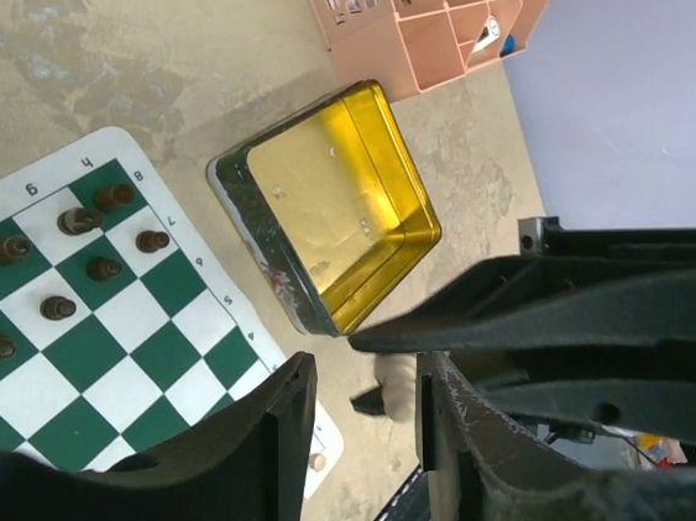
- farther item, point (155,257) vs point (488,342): point (155,257)
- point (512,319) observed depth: 0.164 m
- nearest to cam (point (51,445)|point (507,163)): point (51,445)
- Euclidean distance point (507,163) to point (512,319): 0.613 m
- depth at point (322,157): 0.497 m
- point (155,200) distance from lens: 0.394 m
